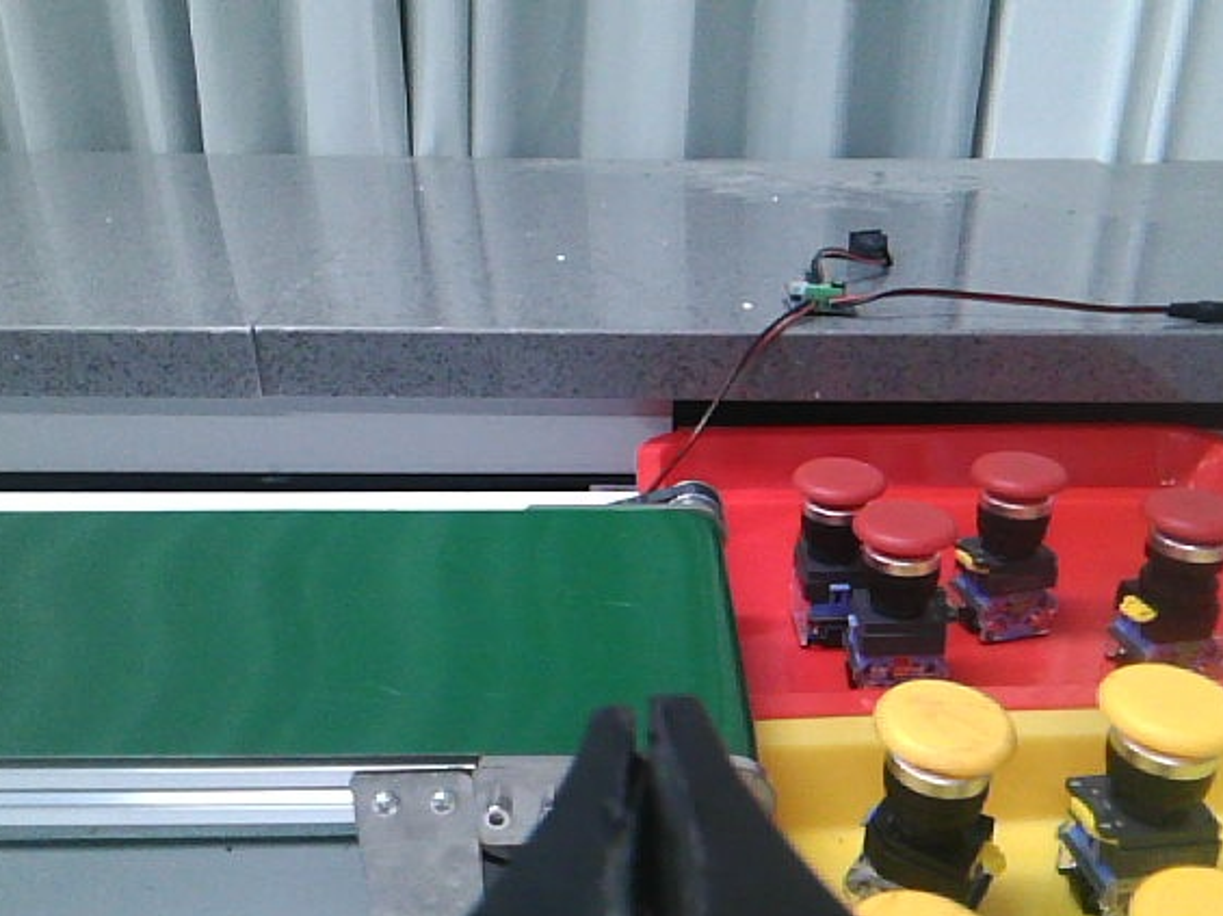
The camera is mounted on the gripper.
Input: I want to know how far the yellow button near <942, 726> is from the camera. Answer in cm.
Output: 28.9cm
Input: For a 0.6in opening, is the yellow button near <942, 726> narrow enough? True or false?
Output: false
